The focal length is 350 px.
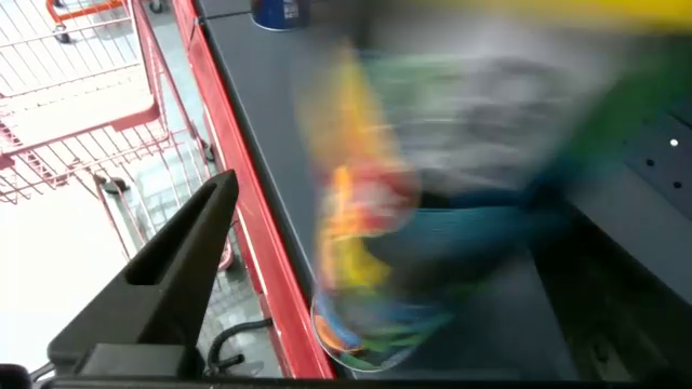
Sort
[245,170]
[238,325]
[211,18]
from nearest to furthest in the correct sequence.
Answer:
[245,170] → [211,18] → [238,325]

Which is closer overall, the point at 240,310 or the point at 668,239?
the point at 668,239

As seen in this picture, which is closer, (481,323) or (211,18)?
(481,323)

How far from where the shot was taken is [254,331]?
1.07 m

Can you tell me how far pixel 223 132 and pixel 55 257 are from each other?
1.27 m

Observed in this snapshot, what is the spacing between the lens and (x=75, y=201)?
1.33 m

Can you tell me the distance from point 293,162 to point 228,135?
0.07 metres

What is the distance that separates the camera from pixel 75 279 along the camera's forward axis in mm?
1169

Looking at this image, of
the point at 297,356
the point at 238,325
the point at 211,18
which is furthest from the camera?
the point at 238,325

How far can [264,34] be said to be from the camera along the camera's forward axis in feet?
1.29

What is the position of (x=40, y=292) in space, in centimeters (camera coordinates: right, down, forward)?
(-98.6, 30.4, 114.1)

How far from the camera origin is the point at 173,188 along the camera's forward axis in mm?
1350

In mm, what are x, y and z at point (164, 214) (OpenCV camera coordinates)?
(-664, 63, 1290)

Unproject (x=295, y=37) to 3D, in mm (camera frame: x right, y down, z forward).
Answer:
(-58, -177, 394)

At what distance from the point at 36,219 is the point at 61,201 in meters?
0.10

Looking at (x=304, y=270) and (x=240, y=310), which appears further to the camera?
(x=240, y=310)

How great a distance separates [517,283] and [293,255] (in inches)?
5.89

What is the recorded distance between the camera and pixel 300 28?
15.67 inches

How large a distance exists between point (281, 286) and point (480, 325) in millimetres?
126

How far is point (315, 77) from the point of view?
356mm

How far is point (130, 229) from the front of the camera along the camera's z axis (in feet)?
4.13

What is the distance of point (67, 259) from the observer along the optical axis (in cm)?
120.5
